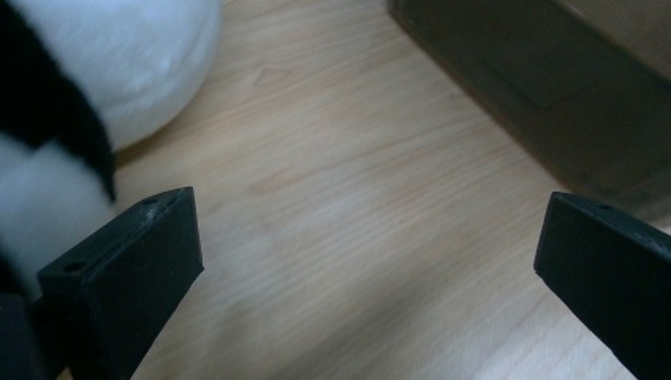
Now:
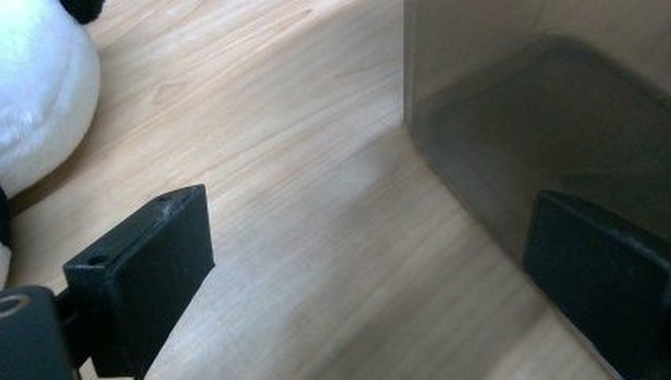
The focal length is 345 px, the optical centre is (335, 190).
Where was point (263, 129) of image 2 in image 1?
[382, 135]
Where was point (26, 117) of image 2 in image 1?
[164, 63]
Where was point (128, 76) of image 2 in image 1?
[225, 51]
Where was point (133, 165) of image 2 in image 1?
[234, 147]
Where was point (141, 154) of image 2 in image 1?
[243, 136]
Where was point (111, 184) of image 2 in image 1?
[207, 163]
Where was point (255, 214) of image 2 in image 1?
[381, 227]
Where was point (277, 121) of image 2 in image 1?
[396, 130]
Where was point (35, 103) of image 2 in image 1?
[178, 51]
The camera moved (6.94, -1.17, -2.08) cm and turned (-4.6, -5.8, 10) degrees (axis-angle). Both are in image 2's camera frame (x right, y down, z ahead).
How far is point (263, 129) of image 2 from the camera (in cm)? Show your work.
In image 1: (382, 135)
Lens distortion: small
Without the rotation = (382, 135) rotated by (4.6, 5.8, -10) degrees = (406, 94)
Parallax in x = 406 - 263 = 143 px
Pixels from centre = 406 - 335 = 71 px
Depth = (focal length · move right - pixels from centre · move ahead) / parallax = (345 · 6.94 - 71 · (-2.08)) / 143 = (2394.3 - (-147.68)) / 143 = 2541.98 / 143 = 17.8 cm
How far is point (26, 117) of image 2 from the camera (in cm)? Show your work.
In image 1: (164, 63)
Lens distortion: small
Without the rotation = (164, 63) rotated by (4.6, 5.8, -10) degrees = (180, 66)
Parallax in x = 180 - 26 = 154 px
Pixels from centre = 180 - 335 = -155 px
Depth = (focal length · move right - pixels from centre · move ahead) / parallax = (345 · 6.94 - (-155) · (-2.08)) / 154 = (2394.3 - 322.4) / 154 = 2071.9 / 154 = 13.5 cm
